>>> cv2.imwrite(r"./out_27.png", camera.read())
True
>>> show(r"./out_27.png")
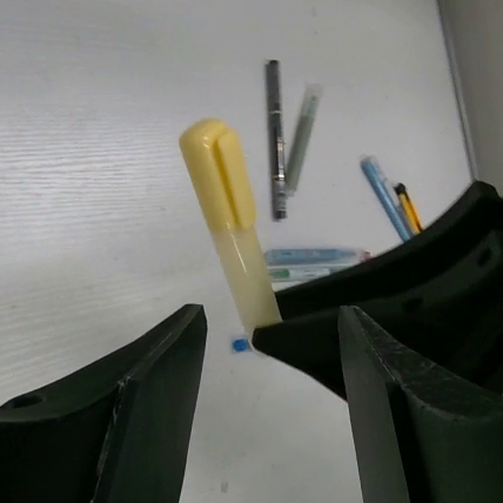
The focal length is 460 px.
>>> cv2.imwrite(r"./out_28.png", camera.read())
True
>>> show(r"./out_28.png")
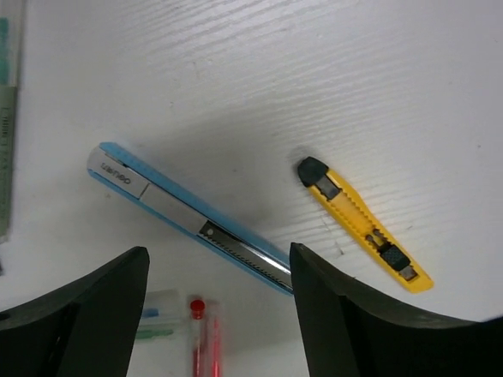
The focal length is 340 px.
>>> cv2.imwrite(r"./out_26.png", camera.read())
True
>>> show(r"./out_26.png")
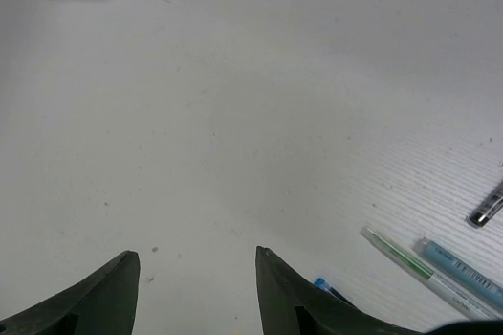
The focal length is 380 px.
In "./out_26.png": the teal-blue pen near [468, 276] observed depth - 0.24 metres
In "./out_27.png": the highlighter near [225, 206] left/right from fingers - left 0.02 metres
